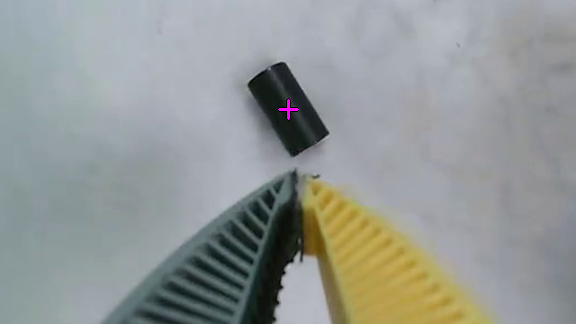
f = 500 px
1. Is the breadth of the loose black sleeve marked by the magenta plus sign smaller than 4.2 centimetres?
yes
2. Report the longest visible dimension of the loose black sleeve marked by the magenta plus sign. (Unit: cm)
~3.5 centimetres
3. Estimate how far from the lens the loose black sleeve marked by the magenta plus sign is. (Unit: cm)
~19.4 centimetres
